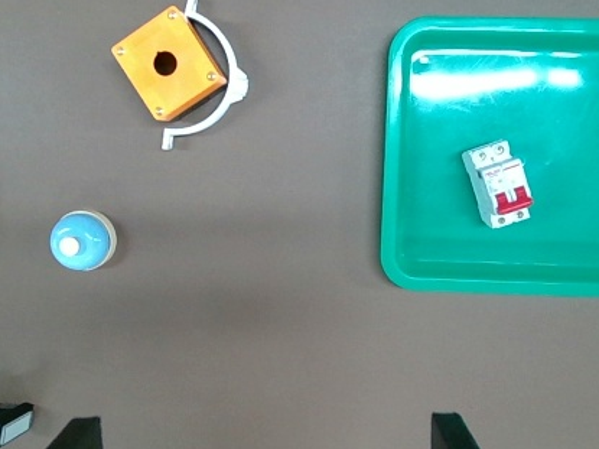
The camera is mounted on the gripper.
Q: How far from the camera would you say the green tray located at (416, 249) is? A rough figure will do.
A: 58 centimeters.
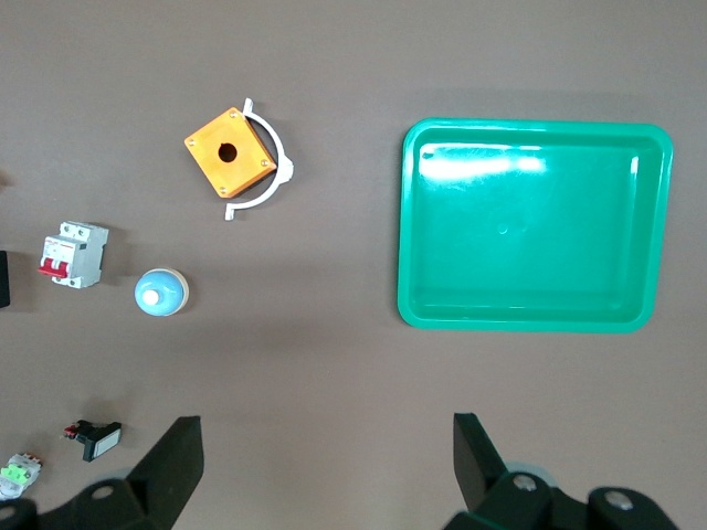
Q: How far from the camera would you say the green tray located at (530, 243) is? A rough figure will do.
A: 56 centimeters.
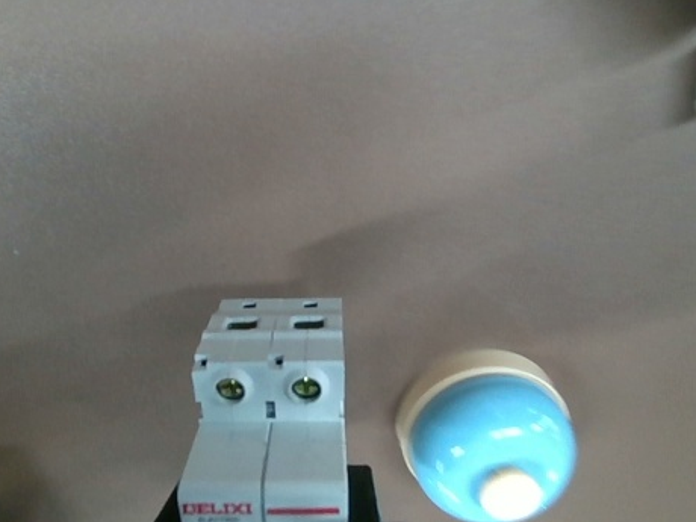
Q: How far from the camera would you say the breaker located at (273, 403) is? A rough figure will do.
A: 14 centimeters.
